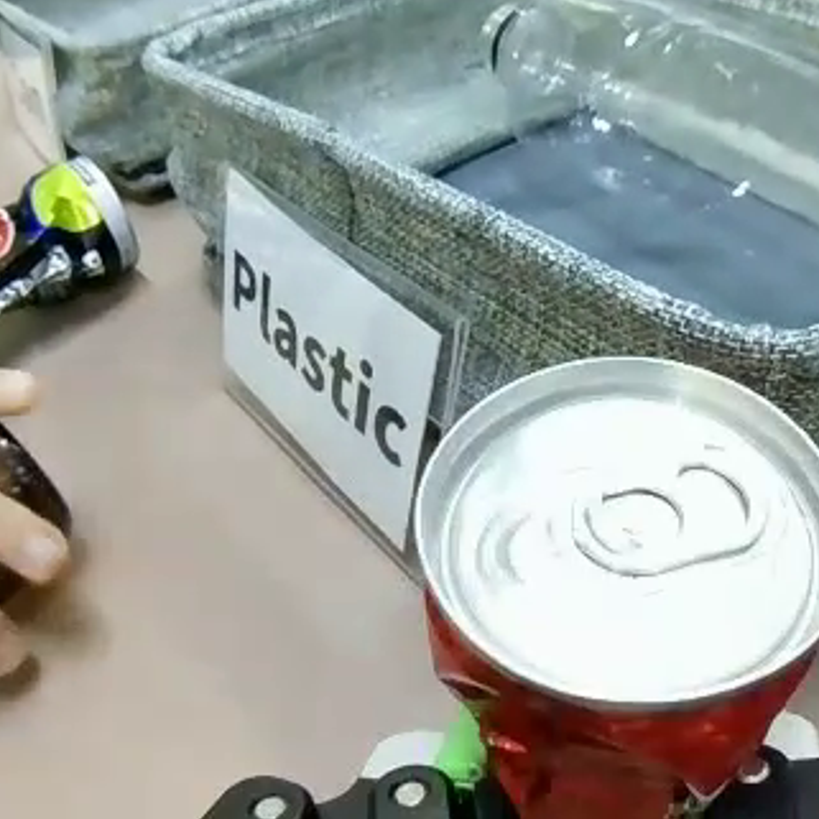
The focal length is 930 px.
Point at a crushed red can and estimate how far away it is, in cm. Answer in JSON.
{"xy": [639, 544], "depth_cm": 10.1}
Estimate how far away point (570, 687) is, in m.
0.090
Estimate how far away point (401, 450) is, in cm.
24.0
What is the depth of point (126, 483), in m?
0.299
